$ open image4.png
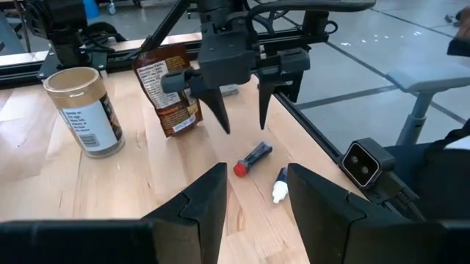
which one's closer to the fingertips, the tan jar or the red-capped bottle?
the red-capped bottle
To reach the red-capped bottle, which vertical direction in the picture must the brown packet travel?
down
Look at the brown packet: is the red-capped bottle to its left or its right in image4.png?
right
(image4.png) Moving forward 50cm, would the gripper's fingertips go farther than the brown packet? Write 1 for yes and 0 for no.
1
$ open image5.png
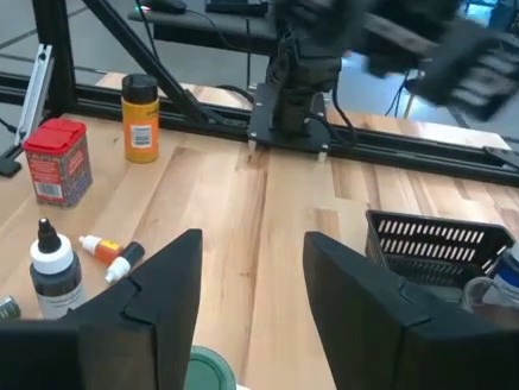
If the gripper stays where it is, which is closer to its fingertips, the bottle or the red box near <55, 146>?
the bottle
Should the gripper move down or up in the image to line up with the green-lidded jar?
down
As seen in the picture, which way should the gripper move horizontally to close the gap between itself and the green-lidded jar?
left
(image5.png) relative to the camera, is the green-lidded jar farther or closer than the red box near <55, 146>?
closer
